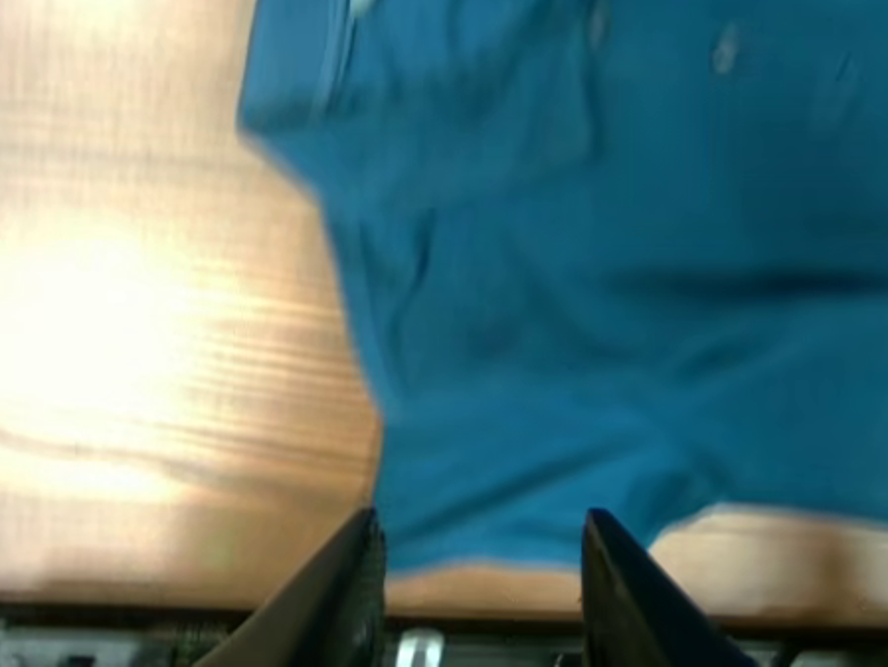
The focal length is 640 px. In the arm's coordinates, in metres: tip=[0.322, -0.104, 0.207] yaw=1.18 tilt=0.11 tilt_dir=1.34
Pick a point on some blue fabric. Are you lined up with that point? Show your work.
Blue fabric: at (716, 183)
Spot straight below the gripper: (436, 186)
Offset right in the image ~ 0.132 m
Offset up in the image ~ -0.001 m
Image right, in the arm's axes = (cos(yaw), sin(yaw)) = (cos(1.18), sin(1.18)) = (0.381, 0.925)
Image up, in the arm's axes = (-sin(yaw), cos(yaw)) = (-0.925, 0.381)
Move = offset right * image right + offset up * image up = 0.132 * (0.381, 0.925) + (-0.001) * (-0.925, 0.381) = (0.051, 0.122) m
Target = tip + move = (0.322, -0.104) + (0.051, 0.122) = (0.373, 0.018) m
Distance to move = sqrt(0.051**2 + 0.122**2) = 0.132 m
Lined up (within 0.02 m)? 0.132 >= 0.02, so no
